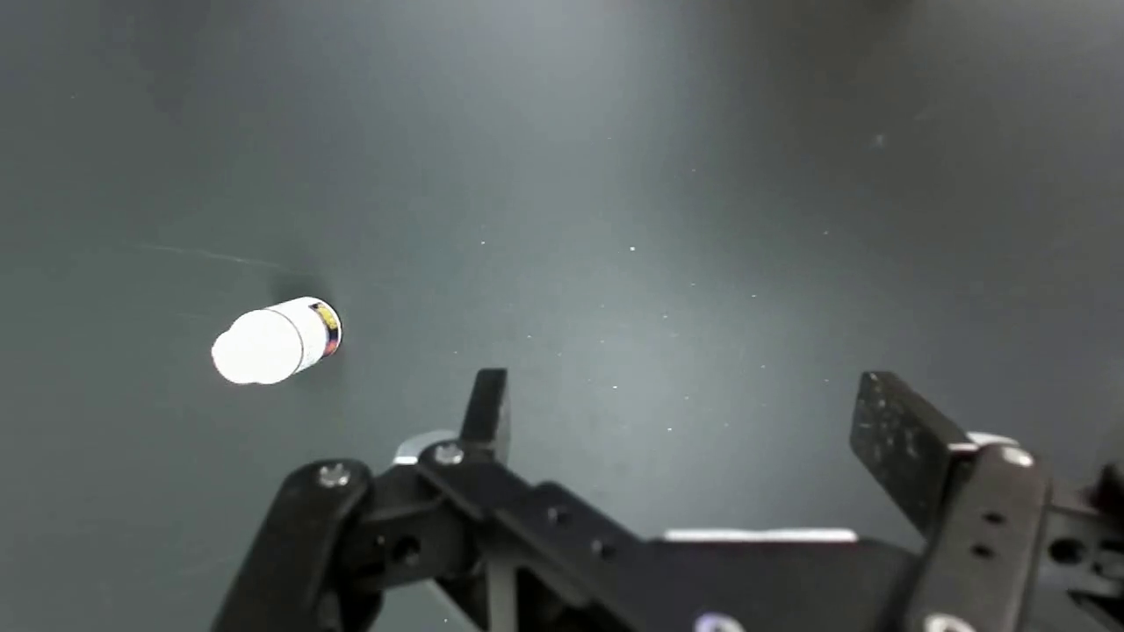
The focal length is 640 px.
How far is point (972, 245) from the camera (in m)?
0.476
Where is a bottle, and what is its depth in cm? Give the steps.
Location: (276, 339)
Endpoints: (213, 363), (341, 321)
Apparent span = √((341 − 213)² + (363 − 321)²) = 135 px
Real span ≈ 10.7 cm
Depth = focal length × real span / apparent span = 640 × 10.7 / 135 = 50.7 cm
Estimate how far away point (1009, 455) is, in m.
0.117
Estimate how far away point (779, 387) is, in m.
0.518
